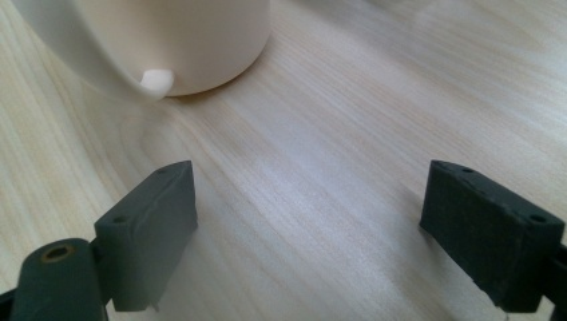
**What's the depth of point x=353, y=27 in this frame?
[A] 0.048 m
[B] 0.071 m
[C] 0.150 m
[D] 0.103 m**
[C] 0.150 m

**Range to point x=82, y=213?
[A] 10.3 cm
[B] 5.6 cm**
[A] 10.3 cm

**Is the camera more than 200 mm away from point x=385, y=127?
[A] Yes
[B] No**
[B] No

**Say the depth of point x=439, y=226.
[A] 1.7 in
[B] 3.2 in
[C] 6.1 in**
[B] 3.2 in

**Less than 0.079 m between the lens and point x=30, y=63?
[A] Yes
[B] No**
[B] No

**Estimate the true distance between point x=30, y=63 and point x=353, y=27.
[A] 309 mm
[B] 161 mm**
[B] 161 mm

